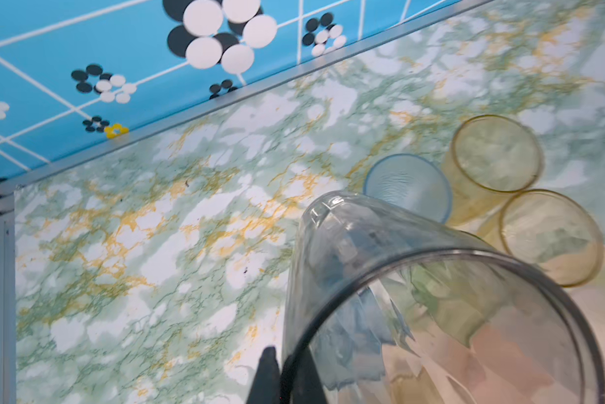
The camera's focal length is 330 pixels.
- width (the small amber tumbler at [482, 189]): 9.3 cm
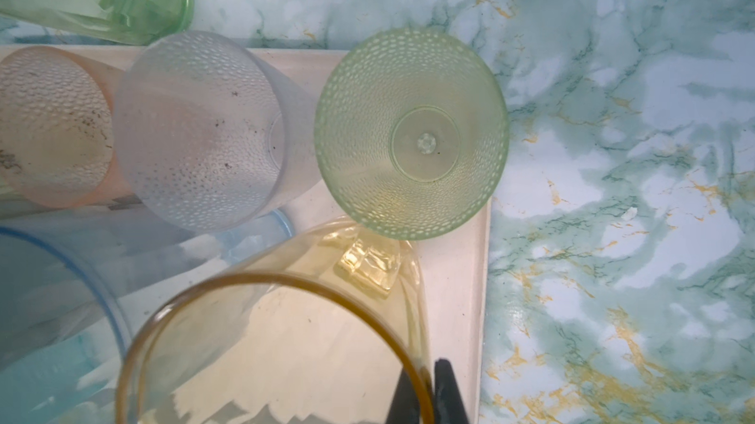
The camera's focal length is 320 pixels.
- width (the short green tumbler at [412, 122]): 7.5 cm
